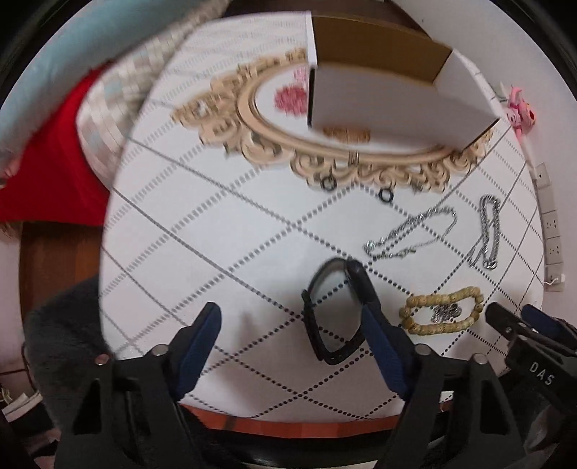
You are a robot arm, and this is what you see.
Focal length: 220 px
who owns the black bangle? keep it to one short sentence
i can't tell who owns it from a photo.

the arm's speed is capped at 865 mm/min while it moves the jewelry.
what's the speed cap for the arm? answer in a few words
865 mm/min

I'd like to know the distance between the white tablecloth at (224, 231) and the black wristband at (335, 310).
A string stretched from the white tablecloth at (224, 231) to the black wristband at (335, 310) would measure 10.3 cm.

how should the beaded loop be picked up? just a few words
gently, without tugging the string

How far does the open cardboard box at (390, 94) lie from the point of view of this shot?
From the lens, the open cardboard box at (390, 94) is about 12.5 cm away.

Compute the depth of the black wristband at (335, 310) in camera coordinates.
In this image, the depth of the black wristband at (335, 310) is roughly 15.5 cm.

Checking: how far is the white tablecloth at (224, 231) from my camera right now?
The white tablecloth at (224, 231) lies at roughly 16.5 cm from the camera.

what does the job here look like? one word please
tidying

